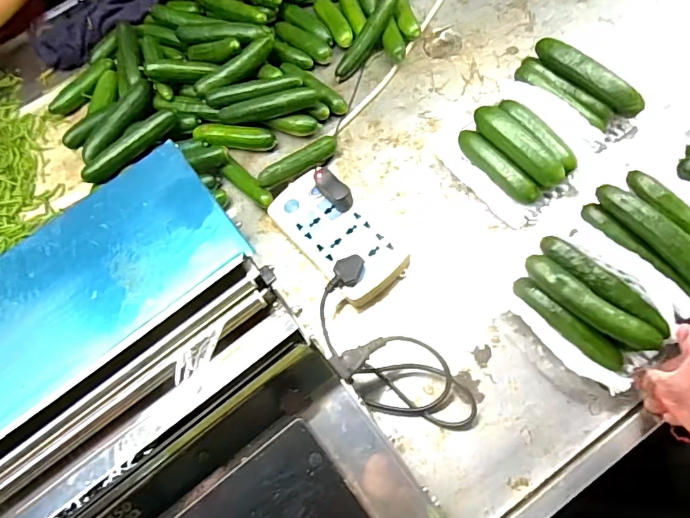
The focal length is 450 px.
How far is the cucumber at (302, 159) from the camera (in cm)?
62.1
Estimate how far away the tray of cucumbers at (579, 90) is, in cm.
58.0
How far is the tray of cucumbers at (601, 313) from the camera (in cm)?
47.4
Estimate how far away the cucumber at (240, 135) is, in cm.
66.2
